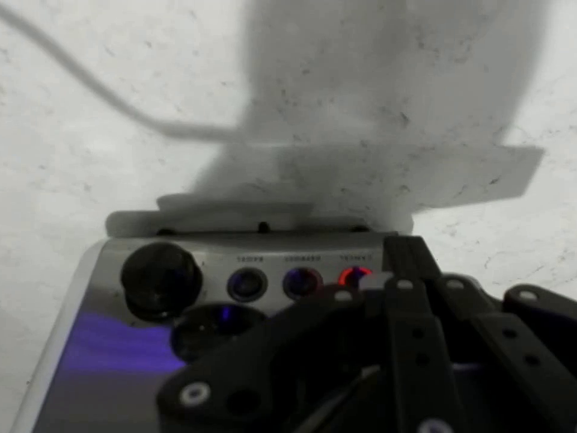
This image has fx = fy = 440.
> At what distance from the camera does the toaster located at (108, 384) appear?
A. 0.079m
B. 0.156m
B.
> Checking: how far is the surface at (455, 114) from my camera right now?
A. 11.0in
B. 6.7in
B.
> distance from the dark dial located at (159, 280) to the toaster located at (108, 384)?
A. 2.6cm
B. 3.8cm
B.
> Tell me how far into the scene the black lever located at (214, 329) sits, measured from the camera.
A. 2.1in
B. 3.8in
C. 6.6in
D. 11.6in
C.
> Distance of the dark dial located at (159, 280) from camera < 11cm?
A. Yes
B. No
B.
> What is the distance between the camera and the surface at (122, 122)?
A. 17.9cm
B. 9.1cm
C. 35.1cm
A.
